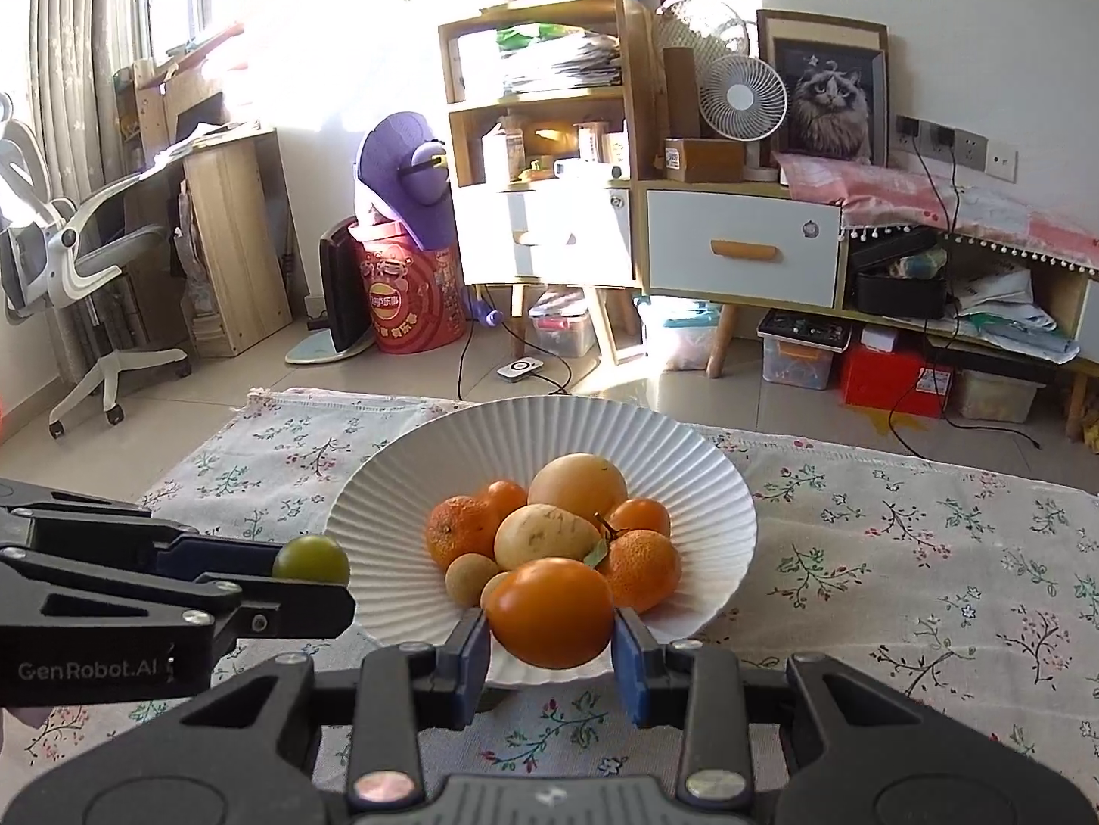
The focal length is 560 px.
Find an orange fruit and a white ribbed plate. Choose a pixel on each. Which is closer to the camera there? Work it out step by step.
Orange fruit: pixel (551, 611), depth: about 13.8 cm
White ribbed plate: pixel (463, 451), depth: about 33.5 cm
Depths: 13.8 < 33.5
Answer: orange fruit
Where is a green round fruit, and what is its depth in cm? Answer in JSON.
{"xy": [312, 557], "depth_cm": 17.0}
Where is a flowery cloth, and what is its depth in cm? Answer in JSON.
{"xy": [1005, 601], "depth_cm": 22.8}
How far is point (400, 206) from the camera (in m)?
1.121
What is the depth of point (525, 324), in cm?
124.3
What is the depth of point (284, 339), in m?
1.647
